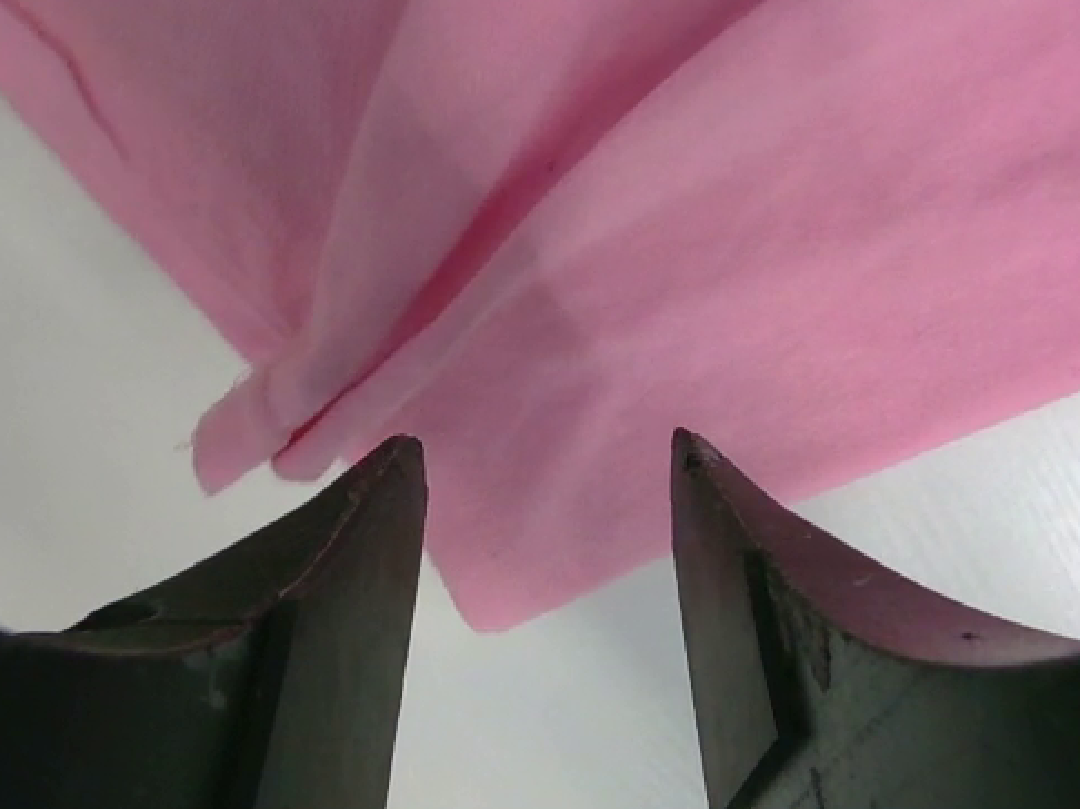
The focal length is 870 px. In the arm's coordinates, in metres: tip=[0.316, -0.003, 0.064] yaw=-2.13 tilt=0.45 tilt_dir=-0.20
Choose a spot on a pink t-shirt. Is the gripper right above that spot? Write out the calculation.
Pink t-shirt: at (558, 138)
Where the gripper would land: (582, 339)
Gap right in the picture ≈ -0.004 m
Gap up in the picture ≈ 0.045 m
Picture right, in the arm's axes = (cos(yaw), sin(yaw)) = (cos(-2.13), sin(-2.13)) = (-0.531, -0.848)
Picture up, in the arm's axes = (-sin(yaw), cos(yaw)) = (0.848, -0.531)
Move = gap right × picture right + gap up × picture up = -0.004 × (-0.531, -0.848) + 0.045 × (0.848, -0.531) = (0.040, -0.021) m
Goal = tip + move = (0.316, -0.003) + (0.040, -0.021) = (0.356, -0.024) m
Length of the move = √(0.040² + (-0.021)²) = 0.045 m
Lined up (within 0.02 m)? 0.045 ≥ 0.02, so no
